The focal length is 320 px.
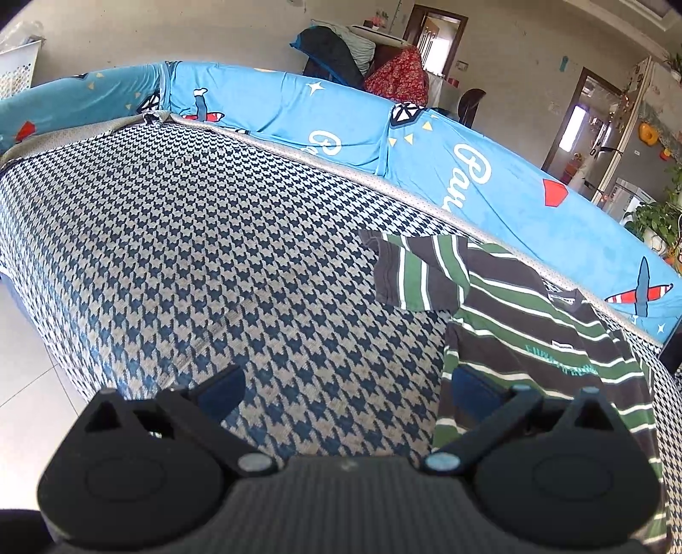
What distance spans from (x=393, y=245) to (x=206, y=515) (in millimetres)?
377

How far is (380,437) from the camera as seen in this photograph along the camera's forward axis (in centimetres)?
22.7

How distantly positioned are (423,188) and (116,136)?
704 millimetres

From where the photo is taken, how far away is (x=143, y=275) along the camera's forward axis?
0.929 feet

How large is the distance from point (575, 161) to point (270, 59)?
155.73 inches

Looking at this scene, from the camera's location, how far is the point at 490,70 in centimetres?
314.0

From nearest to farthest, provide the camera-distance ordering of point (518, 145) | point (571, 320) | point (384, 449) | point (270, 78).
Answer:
1. point (384, 449)
2. point (571, 320)
3. point (270, 78)
4. point (518, 145)

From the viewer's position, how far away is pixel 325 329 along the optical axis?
302 mm

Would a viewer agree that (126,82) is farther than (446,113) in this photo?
No

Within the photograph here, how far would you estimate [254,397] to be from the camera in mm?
227

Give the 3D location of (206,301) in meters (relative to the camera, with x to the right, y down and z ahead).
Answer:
(-0.135, 0.007, 0.283)

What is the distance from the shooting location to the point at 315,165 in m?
0.593

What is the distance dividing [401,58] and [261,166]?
1.625 m

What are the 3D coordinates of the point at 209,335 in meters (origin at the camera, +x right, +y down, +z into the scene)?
(-0.120, 0.035, 0.254)

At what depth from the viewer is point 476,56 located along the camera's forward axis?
3139 millimetres

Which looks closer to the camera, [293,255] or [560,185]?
[293,255]

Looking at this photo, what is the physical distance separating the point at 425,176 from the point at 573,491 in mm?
594

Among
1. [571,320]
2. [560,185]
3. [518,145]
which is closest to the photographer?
[571,320]

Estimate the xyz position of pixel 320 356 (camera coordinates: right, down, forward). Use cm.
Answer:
(-2.4, 5.5, 27.5)

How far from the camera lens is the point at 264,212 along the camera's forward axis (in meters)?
0.432

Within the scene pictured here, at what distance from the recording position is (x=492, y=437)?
0.067 meters

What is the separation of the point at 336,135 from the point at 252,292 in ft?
1.423

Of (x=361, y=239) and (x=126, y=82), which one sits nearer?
(x=361, y=239)
